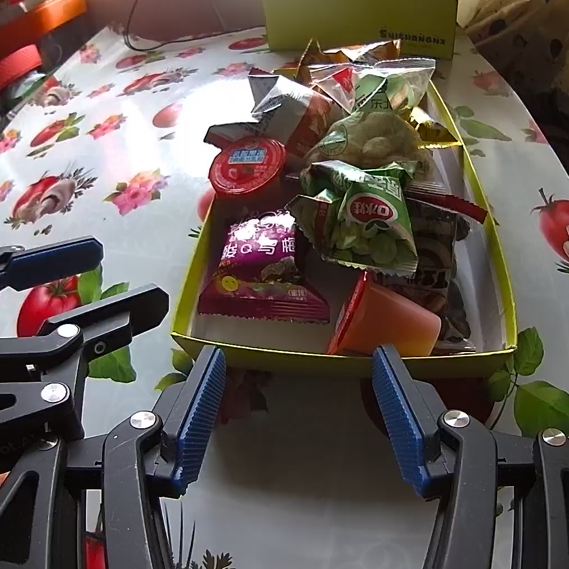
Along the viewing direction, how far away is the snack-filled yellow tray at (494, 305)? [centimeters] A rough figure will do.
15 centimeters

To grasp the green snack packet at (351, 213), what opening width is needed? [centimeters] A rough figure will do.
5 centimeters

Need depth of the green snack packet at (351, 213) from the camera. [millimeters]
136 millimeters

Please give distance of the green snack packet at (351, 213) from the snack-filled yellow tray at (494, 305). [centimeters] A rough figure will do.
9 centimeters

